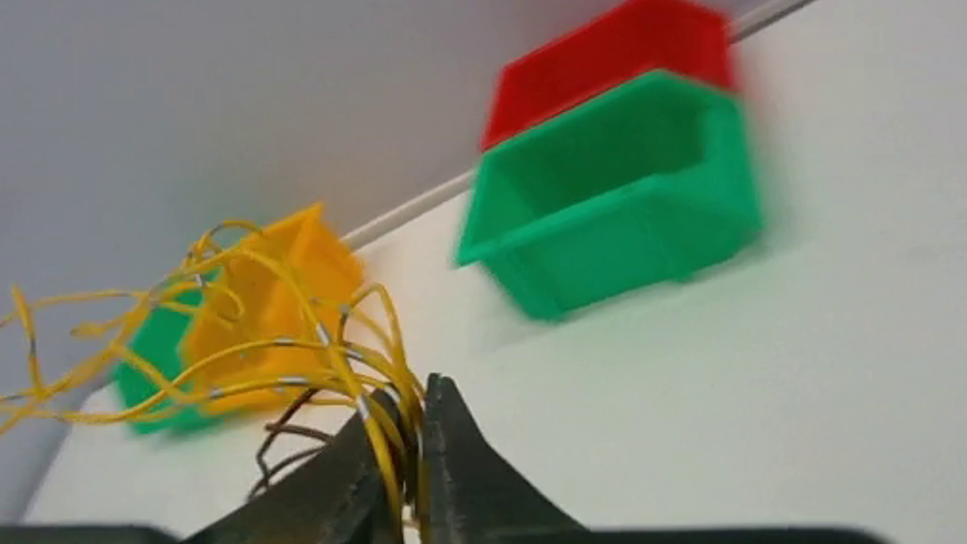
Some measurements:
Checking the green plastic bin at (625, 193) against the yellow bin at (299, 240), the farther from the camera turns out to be the yellow bin.
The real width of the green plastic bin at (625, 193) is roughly 17.7 cm.
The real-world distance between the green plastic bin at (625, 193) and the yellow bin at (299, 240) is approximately 33.4 cm.
